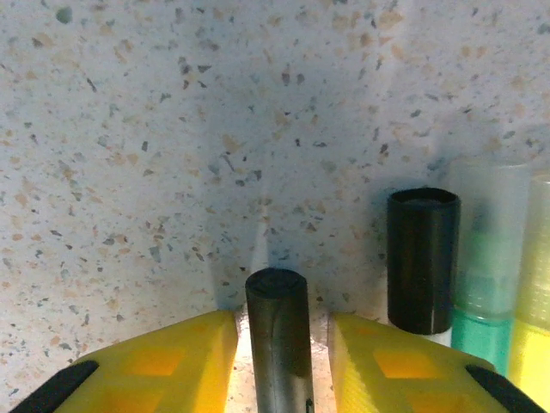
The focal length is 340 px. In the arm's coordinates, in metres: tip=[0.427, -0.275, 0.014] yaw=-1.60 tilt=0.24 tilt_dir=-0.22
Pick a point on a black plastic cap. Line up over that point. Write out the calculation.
Black plastic cap: at (421, 259)
Spot straight below the gripper: (279, 329)
Offset right in the image ≈ 0.029 m
Offset up in the image ≈ 0.027 m
Image right, in the arm's axes = (cos(yaw), sin(yaw)) = (cos(-1.60), sin(-1.60)) = (-0.029, -1.000)
Image up, in the arm's axes = (-sin(yaw), cos(yaw)) = (1.000, -0.029)
Move = offset right * image right + offset up * image up = 0.029 * (-0.029, -1.000) + 0.027 * (1.000, -0.029) = (0.026, -0.030) m
New position = tip + move = (0.427, -0.275) + (0.026, -0.030) = (0.453, -0.305) m
Length of the move = sqrt(0.026^2 + (-0.030)^2) = 0.040 m
Already lined up (within 0.02 m)? 0.040 >= 0.02, so no
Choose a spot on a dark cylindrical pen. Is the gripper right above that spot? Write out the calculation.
Dark cylindrical pen: at (277, 301)
Spot straight below the gripper: (279, 329)
Offset right in the image ≈ -0.001 m
Offset up in the image ≈ 0.016 m
Image right, in the arm's axes = (cos(yaw), sin(yaw)) = (cos(-1.60), sin(-1.60)) = (-0.029, -1.000)
Image up, in the arm's axes = (-sin(yaw), cos(yaw)) = (1.000, -0.029)
Move = offset right * image right + offset up * image up = -0.001 * (-0.029, -1.000) + 0.016 * (1.000, -0.029) = (0.016, 0.001) m
New position = tip + move = (0.427, -0.275) + (0.016, 0.001) = (0.443, -0.274) m
Length of the move = sqrt(0.016^2 + 0.001^2) = 0.016 m
Lined up (within 0.02 m)? 0.016 < 0.02, so yes
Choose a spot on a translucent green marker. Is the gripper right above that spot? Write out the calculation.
Translucent green marker: at (485, 275)
Spot straight below the gripper: (279, 329)
Offset right in the image ≈ 0.046 m
Offset up in the image ≈ 0.021 m
Image right, in the arm's axes = (cos(yaw), sin(yaw)) = (cos(-1.60), sin(-1.60)) = (-0.029, -1.000)
Image up, in the arm's axes = (-sin(yaw), cos(yaw)) = (1.000, -0.029)
Move = offset right * image right + offset up * image up = 0.046 * (-0.029, -1.000) + 0.021 * (1.000, -0.029) = (0.020, -0.047) m
New position = tip + move = (0.427, -0.275) + (0.020, -0.047) = (0.447, -0.322) m
Length of the move = sqrt(0.020^2 + (-0.047)^2) = 0.051 m
Lined up (within 0.02 m)? 0.051 >= 0.02, so no
